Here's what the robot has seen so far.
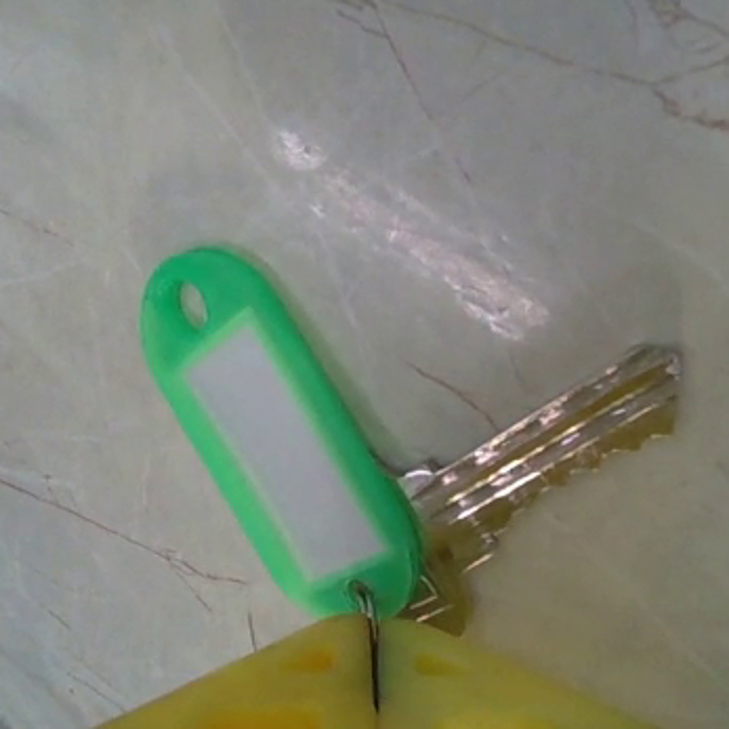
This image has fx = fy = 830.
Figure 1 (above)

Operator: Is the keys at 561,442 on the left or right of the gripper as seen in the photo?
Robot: right
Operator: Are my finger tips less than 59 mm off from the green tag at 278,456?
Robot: yes
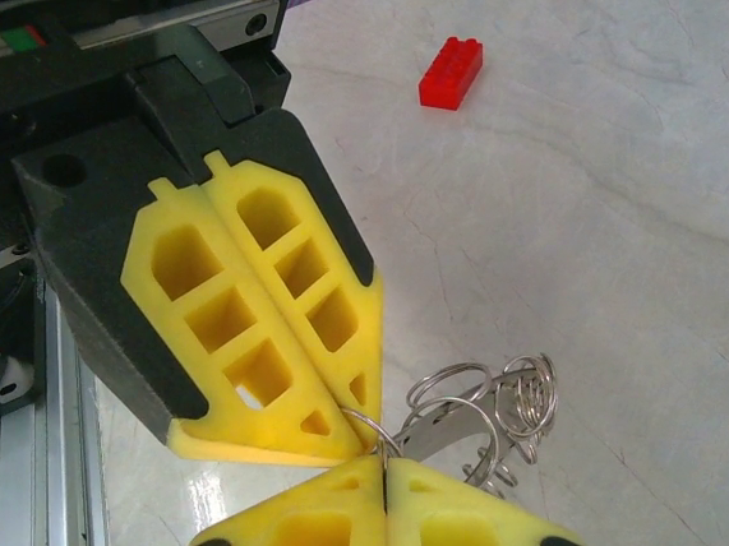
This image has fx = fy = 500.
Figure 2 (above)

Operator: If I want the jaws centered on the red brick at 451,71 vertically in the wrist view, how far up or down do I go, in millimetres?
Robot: 58 mm up
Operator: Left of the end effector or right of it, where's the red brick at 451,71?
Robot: right
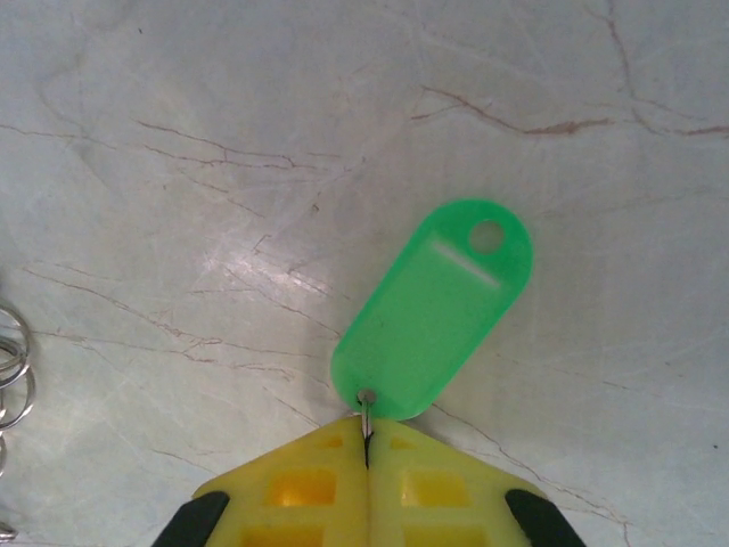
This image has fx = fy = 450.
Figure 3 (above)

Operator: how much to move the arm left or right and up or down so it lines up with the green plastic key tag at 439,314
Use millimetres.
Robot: 14 mm right; 28 mm up
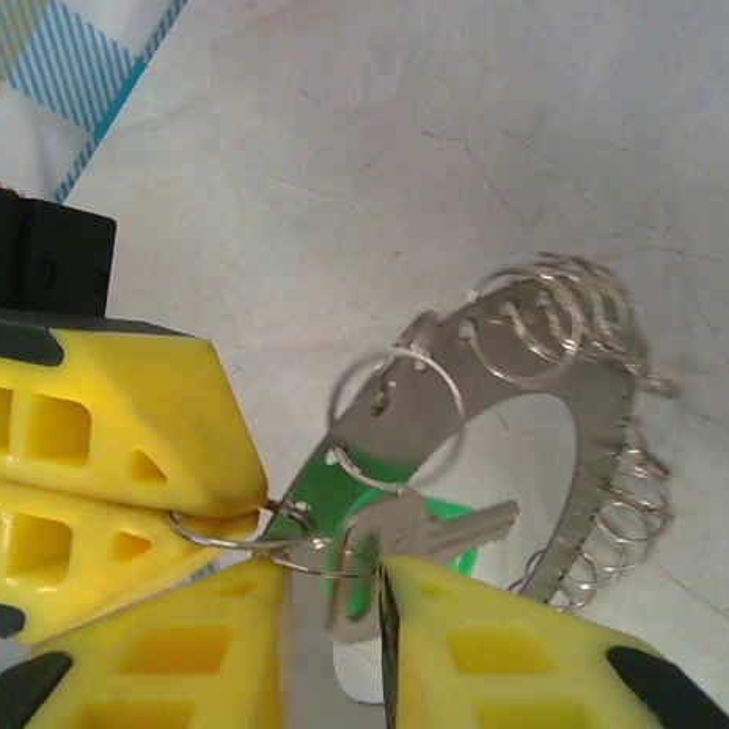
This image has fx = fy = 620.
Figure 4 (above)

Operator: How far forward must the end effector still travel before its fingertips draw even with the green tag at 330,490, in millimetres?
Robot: 12 mm
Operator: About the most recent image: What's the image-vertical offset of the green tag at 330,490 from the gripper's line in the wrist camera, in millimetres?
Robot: 9 mm up
